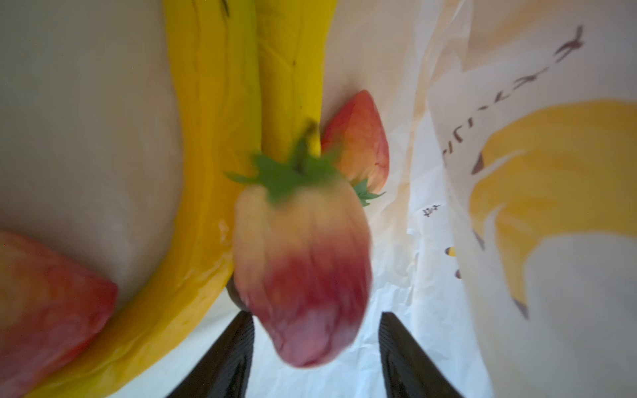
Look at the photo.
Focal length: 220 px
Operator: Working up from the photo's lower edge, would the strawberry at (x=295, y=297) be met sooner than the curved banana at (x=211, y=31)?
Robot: yes
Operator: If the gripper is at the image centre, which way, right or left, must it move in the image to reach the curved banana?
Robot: left
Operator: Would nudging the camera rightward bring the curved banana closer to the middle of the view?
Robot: no
